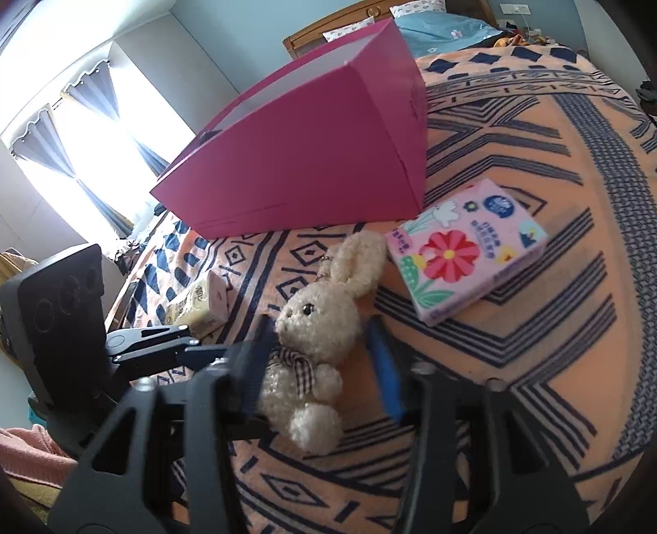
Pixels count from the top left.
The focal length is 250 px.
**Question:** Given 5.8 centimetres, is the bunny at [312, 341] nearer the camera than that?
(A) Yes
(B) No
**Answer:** (B)

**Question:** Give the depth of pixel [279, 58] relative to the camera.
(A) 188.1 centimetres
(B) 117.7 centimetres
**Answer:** (A)

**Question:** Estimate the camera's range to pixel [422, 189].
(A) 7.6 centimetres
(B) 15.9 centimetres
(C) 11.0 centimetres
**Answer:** (B)

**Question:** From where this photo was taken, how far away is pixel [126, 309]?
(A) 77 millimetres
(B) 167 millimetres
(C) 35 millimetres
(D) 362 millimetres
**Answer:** (D)

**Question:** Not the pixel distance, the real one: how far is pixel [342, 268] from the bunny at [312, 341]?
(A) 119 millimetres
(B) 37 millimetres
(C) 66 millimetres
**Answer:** (B)

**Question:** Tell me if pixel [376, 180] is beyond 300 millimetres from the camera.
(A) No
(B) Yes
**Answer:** (A)

